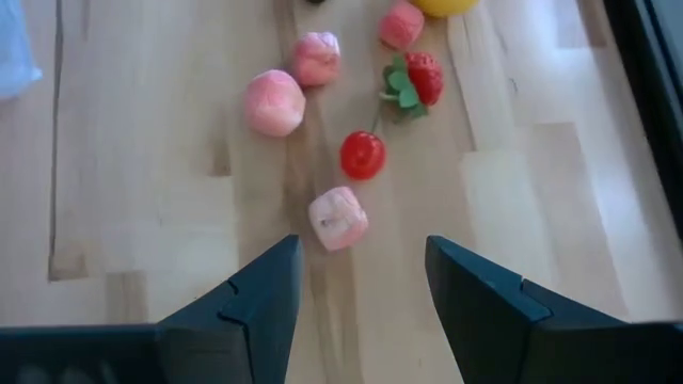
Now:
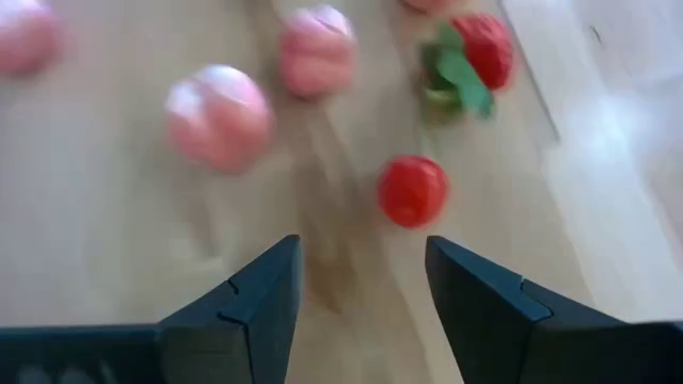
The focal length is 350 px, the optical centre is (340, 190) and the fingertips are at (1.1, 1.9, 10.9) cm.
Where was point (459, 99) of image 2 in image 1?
[398, 100]
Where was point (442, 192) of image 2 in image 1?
[381, 158]
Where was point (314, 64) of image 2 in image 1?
[313, 65]
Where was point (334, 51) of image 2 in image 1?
[328, 59]
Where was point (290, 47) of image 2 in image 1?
[301, 52]
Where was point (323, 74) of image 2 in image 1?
[318, 73]
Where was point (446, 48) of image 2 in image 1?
[396, 69]
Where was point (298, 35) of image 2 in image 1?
[306, 45]
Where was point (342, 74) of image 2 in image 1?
[330, 74]
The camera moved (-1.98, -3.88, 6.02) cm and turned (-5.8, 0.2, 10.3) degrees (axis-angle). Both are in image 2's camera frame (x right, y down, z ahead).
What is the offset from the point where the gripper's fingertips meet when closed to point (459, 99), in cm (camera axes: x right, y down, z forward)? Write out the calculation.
In image 1: (398, 100)
Lens distortion: small
Corrected for the turn = (398, 100) rotated by (5.8, -0.2, -10.3) degrees = (378, 52)
Disparity in x = 378 − 459 = -81 px
Pixels from centre = 378 − 340 = 38 px
Depth = (focal length × move right − pixels from centre × move ahead) ÷ disparity = (350 × (-1.98) − 38 × 6.02) ÷ (-81) = (-693 − 228.76) ÷ (-81) = -921.76 ÷ (-81) = 11.4 cm
Right of the camera = (x − centre x) × depth ÷ focal length = (459 − 340) × 11.4 ÷ 350 = 3.9 cm
Down from the camera = (y − centre y) × depth ÷ focal length = (99 − 190) × 11.4 ÷ 350 = -3.0 cm
Offset = (right, down, depth) − fingertips = (3.9, -3.0, 11.4) − (1.1, 1.9, 10.9) = (2.8, -4.9, 0.5) cm
Would closing now pinch that exact spot? no
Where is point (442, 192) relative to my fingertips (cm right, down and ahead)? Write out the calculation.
In image 1: (381, 158)
Lens distortion: small
Corrected for the turn = (381, 158) rotated by (5.8, -0.2, -10.3) degrees = (371, 115)
Disparity in y = 115 − 192 = -77 px
Pixels from centre = 115 − 190 = -75 px
Depth = (focal length × move down − pixels from centre × move ahead) ÷ disparity = (350 × (-3.88) − (-75) × 6.02) ÷ (-77) = (-1358 − (-451.5)) ÷ (-77) = -906.5 ÷ (-77) = 11.8 cm
Right of the camera = (x − centre x) × depth ÷ focal length = (442 − 340) × 11.8 ÷ 350 = 3.4 cm
Down from the camera = (y − centre y) × depth ÷ focal length = (192 − 190) × 11.8 ÷ 350 = 0.1 cm
Offset = (right, down, depth) − fingertips = (3.4, 0.1, 11.8) − (1.1, 1.9, 10.9) = (2.3, -1.8, 0.9) cm
Would closing now pinch that exact spot? maybe
